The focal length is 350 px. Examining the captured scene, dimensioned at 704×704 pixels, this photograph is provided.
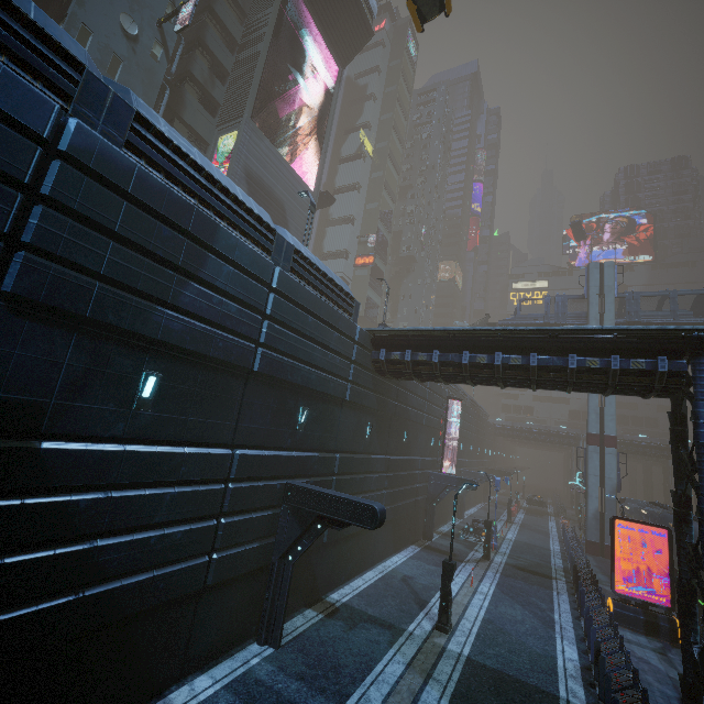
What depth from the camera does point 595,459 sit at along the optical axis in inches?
1229

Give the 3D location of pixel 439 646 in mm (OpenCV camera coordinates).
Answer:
(3150, 10599, 12680)

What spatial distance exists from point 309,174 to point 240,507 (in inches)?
1246

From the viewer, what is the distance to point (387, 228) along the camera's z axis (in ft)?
198

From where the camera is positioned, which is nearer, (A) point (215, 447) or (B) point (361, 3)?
(A) point (215, 447)

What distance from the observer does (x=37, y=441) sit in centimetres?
635

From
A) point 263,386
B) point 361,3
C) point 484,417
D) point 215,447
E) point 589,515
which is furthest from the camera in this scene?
point 484,417

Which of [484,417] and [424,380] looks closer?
[424,380]

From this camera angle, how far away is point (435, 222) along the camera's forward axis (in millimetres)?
78750

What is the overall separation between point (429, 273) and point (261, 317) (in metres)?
69.4

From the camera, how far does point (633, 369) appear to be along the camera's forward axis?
12773 millimetres

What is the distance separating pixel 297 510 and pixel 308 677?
439cm

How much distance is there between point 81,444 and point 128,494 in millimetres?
1539

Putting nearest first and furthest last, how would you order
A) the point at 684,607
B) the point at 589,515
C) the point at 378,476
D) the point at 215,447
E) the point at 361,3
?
the point at 215,447 < the point at 684,607 < the point at 378,476 < the point at 589,515 < the point at 361,3

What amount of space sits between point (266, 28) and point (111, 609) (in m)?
35.5

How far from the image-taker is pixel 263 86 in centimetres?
4209

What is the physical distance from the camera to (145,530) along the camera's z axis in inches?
321

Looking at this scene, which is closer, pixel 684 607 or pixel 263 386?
pixel 263 386

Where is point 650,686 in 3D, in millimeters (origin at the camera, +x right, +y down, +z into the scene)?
(10420, 11686, 12281)

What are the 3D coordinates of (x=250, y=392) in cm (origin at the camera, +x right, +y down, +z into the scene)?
(-319, 126, 1102)

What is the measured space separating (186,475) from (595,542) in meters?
34.8

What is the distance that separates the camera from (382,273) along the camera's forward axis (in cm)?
5950

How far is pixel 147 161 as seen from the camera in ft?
27.7
